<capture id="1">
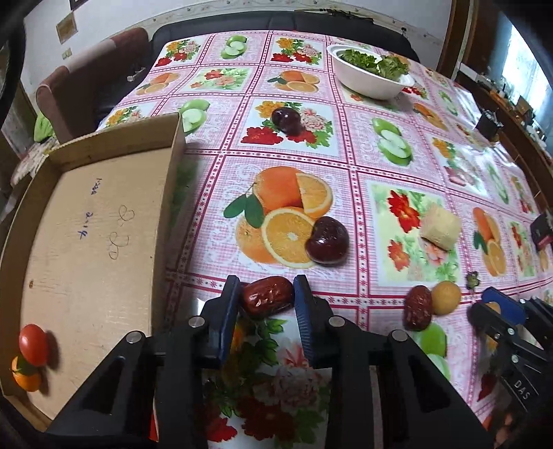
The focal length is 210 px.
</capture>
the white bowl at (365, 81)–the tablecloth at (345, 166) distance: 163 millimetres
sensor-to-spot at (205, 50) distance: 307 millimetres
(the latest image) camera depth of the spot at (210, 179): 174 millimetres
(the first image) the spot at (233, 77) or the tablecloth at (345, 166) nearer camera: the tablecloth at (345, 166)
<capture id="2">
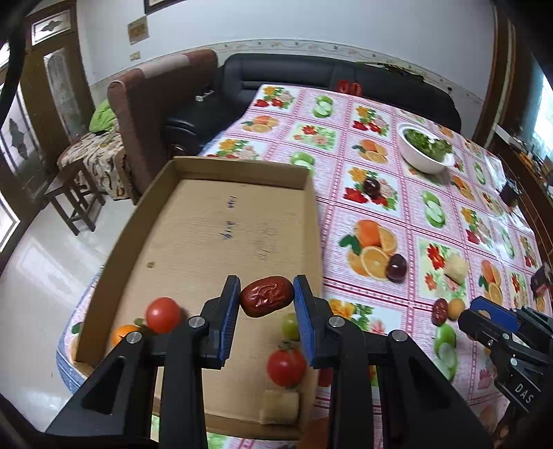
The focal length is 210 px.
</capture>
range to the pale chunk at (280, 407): 113 millimetres
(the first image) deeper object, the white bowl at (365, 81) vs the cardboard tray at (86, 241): the white bowl
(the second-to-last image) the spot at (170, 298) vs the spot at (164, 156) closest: the spot at (170, 298)
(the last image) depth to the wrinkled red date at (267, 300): 106 millimetres
